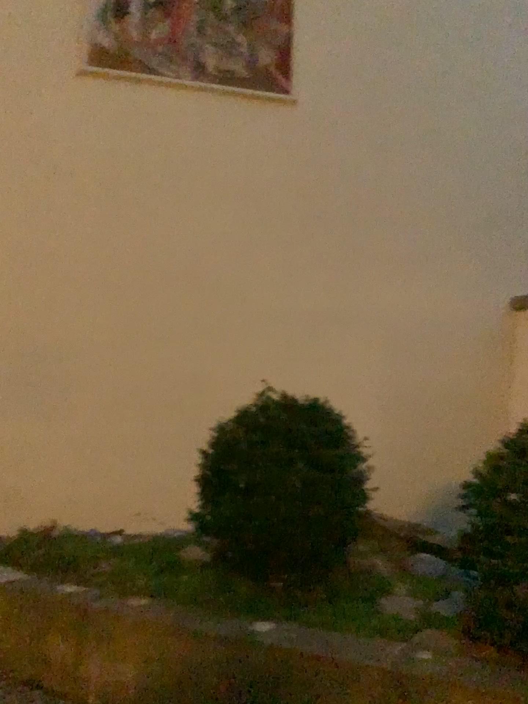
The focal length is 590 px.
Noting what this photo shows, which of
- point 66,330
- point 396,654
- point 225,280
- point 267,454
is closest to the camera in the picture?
point 396,654

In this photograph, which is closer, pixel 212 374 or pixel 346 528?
pixel 346 528

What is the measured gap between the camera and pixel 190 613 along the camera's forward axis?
110 inches

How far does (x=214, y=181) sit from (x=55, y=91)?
4.66 feet

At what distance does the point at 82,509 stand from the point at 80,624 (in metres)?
1.49

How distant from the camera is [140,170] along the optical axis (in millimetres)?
4781

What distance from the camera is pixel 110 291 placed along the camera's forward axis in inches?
184

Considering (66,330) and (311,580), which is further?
(66,330)

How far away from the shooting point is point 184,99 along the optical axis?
16.0 ft

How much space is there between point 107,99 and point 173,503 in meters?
3.28

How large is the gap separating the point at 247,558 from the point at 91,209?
118 inches

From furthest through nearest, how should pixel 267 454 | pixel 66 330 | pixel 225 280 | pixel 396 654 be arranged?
pixel 225 280, pixel 66 330, pixel 267 454, pixel 396 654

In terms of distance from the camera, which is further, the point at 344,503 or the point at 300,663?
the point at 344,503

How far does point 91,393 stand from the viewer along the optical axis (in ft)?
15.1

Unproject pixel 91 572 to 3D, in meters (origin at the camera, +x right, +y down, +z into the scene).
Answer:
(-0.99, 1.31, 3.39)

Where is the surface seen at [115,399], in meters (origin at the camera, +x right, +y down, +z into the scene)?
(-1.16, 0.43, 4.64)

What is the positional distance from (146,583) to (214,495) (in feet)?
1.96

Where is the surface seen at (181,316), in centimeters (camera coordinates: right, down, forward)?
(-66, -23, 480)

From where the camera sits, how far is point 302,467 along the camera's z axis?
2846 mm

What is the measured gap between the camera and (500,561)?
240 cm

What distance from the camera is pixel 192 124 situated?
16.1 ft

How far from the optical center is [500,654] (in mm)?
2291

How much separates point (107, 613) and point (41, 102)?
12.4ft
